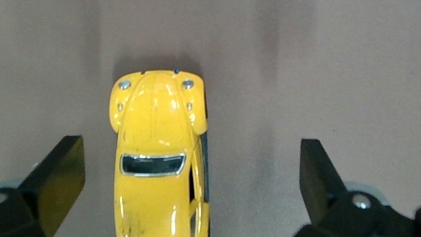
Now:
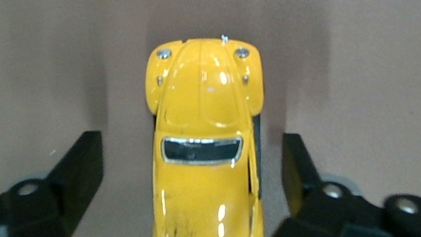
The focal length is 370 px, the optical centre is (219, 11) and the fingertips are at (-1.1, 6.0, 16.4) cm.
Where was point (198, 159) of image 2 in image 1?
[149, 172]
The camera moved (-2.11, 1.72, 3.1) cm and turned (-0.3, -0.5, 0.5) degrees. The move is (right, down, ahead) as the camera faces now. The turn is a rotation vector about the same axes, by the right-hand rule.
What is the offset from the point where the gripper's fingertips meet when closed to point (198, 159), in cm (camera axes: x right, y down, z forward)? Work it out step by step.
In image 1: (149, 172)
Lens distortion: small
Corrected for the turn = (149, 172) rotated by (0.3, 0.5, -0.5) degrees = (154, 170)
Shift in x = 154 - 198 = -44 px
Pixels from centre = 154 - 219 = -65 px
Depth = (focal length × move right - pixels from centre × move ahead) / shift = (370 × (-2.11) - (-65) × 3.1) / (-44) = (-780.7 - (-201.5)) / (-44) = -579.2 / (-44) = 13.2 cm
Right of the camera = (x - centre x) × depth / focal length = (198 - 219) × 13.2 / 370 = -0.7 cm
Down from the camera = (y - centre y) × depth / focal length = (159 - 11) × 13.2 / 370 = 5.3 cm
From the fingertips = (right, down, depth) - fingertips = (-0.7, 5.3, 13.2) - (-1.1, 6.0, 16.4) = (0.4, -0.7, -3.2) cm
Between the fingers? maybe
